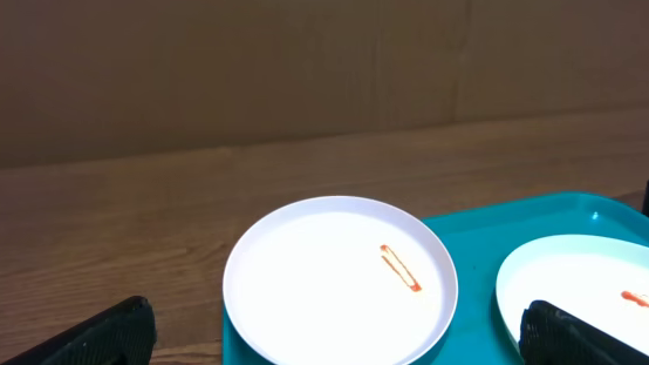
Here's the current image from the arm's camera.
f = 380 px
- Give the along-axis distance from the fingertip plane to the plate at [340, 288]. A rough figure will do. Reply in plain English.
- The plate at [340, 288] lies ahead of the gripper tips, along the gripper axis, by 18 centimeters.
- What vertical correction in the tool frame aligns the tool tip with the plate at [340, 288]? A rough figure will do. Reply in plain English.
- The gripper's vertical error to the plate at [340, 288], expressed in its own frame, is 15 centimeters down.
